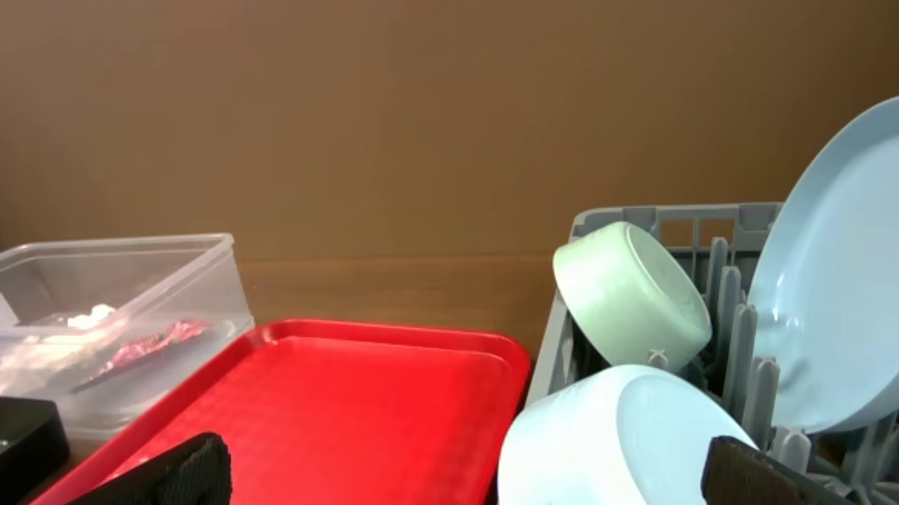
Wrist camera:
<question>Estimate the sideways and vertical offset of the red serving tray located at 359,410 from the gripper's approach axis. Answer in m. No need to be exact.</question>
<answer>Left: 0.09 meters, down: 0.19 meters.</answer>
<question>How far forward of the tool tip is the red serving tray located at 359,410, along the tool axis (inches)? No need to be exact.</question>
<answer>10 inches.</answer>
